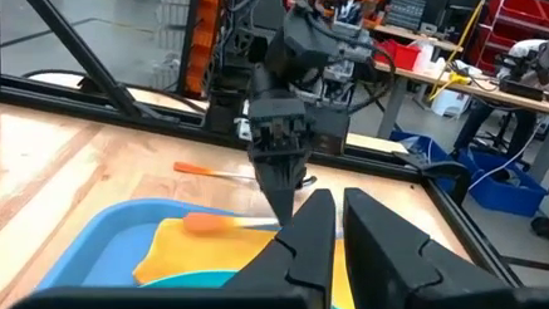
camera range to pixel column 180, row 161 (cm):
60.4
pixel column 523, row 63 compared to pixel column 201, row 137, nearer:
pixel column 201, row 137
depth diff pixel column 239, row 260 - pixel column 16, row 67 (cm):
-232.6
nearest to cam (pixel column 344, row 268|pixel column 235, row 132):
pixel column 344, row 268
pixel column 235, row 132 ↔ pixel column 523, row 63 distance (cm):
254.9
